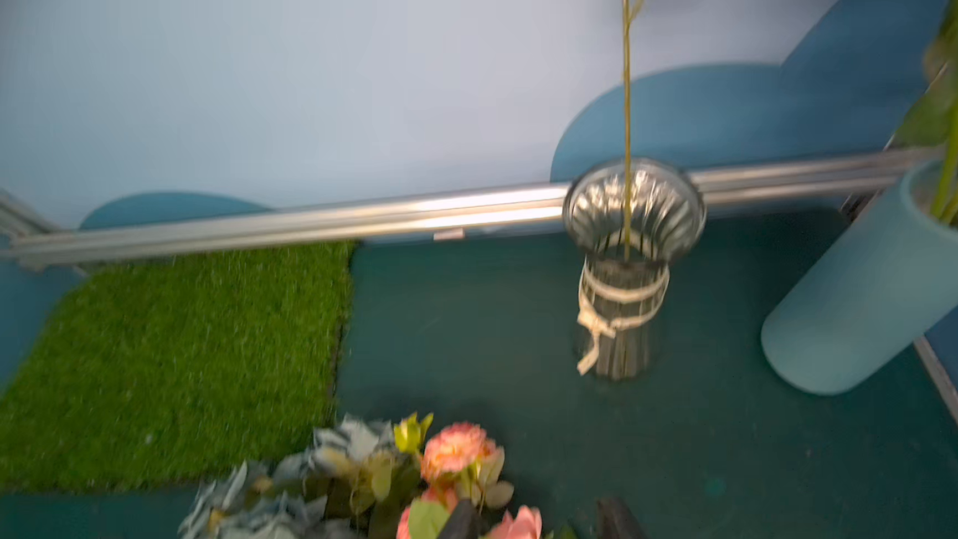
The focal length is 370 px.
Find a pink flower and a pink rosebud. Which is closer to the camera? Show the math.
Pink flower: pixel (515, 536), depth: about 32.4 cm
Pink rosebud: pixel (459, 446), depth: about 36.0 cm
Compare the depths: 32.4 < 36.0
Closer to the camera: pink flower
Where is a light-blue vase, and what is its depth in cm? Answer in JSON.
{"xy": [902, 266], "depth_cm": 24.9}
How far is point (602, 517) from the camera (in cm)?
8.3
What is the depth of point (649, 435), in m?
0.40
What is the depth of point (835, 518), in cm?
34.2
